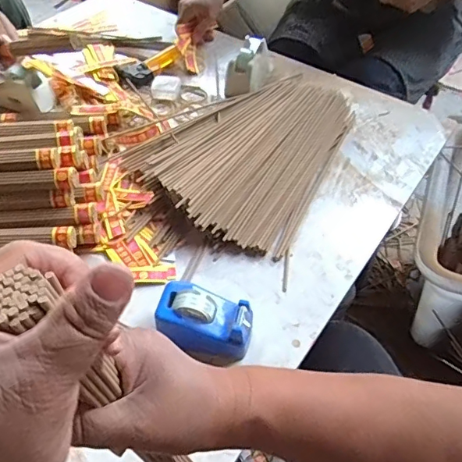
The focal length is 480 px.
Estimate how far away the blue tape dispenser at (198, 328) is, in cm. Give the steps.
Edge pixels: (156, 308), (250, 339)
Actual span: about 10.6 cm
Apparent span = sqrt((250 - 156)^2 + (339 - 308)^2) = 99 px
Distance = focal length * actual span / apparent span = 480 * 10.6 / 99 = 51.4 cm
